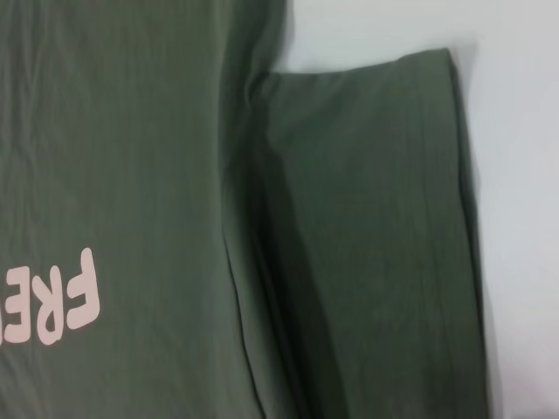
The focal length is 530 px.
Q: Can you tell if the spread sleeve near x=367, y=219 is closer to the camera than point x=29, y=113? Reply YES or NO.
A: YES.
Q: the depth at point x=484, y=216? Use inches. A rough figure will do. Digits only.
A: 8
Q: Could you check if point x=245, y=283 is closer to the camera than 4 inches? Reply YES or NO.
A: NO.
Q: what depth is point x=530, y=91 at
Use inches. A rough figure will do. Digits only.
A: 8
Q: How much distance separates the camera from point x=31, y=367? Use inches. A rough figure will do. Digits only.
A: 14
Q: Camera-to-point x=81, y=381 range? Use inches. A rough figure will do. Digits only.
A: 13
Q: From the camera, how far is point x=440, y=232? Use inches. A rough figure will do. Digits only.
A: 8
